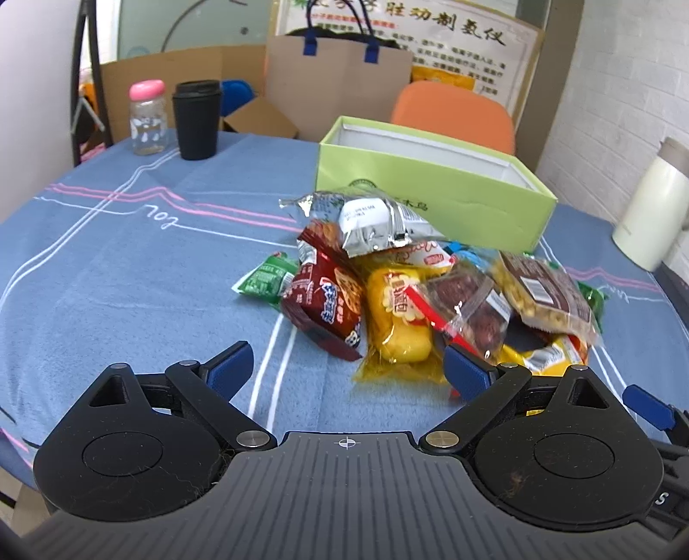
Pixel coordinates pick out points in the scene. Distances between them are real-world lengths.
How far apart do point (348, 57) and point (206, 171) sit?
2.005 ft

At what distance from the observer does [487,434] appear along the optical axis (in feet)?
0.198

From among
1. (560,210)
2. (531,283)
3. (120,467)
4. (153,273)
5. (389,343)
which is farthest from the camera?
(560,210)

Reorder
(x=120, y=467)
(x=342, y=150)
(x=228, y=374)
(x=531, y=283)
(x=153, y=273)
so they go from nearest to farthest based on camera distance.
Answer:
(x=120, y=467), (x=228, y=374), (x=531, y=283), (x=153, y=273), (x=342, y=150)

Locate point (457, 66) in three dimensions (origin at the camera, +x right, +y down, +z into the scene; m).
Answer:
(0.374, -0.723, 0.928)

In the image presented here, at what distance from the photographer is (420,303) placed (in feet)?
0.654

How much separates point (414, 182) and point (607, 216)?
711 mm

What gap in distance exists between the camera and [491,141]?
767mm

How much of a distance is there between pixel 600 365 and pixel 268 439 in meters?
0.331

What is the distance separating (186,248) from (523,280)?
1.008 ft

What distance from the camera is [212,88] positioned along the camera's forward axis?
406 millimetres

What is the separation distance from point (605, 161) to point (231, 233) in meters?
0.964

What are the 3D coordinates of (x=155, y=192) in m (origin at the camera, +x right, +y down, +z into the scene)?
(-0.262, -0.104, 0.364)

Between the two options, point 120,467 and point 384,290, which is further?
point 384,290

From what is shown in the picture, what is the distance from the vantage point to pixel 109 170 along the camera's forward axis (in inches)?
15.93

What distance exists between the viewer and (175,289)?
0.248 metres

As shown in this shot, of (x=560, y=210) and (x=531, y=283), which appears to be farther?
(x=560, y=210)

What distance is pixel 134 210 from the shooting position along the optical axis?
329 mm

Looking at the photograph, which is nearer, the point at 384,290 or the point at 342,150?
the point at 384,290

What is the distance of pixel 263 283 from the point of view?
236 millimetres

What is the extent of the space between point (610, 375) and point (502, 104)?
1097 mm

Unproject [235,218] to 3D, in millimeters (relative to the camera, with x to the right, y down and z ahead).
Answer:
(-131, -59, 344)

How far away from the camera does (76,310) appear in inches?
7.96
